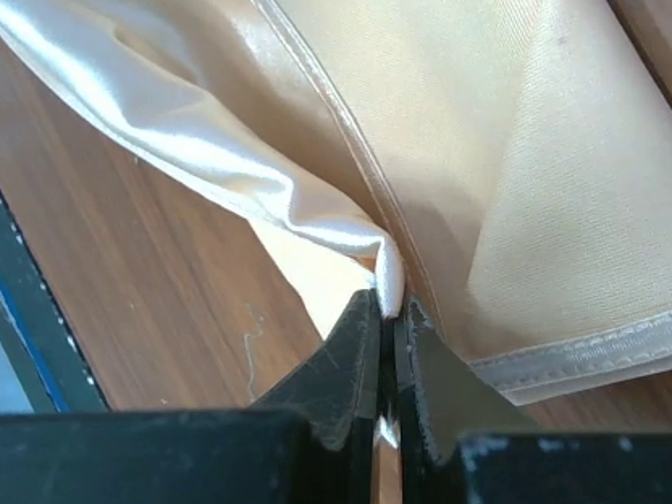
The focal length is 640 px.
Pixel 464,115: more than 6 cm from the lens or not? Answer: Yes.
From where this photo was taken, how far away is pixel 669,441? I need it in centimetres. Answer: 3.2
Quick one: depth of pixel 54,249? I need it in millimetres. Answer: 355
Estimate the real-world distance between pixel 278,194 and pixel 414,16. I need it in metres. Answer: 0.054
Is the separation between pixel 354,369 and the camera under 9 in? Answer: Yes.
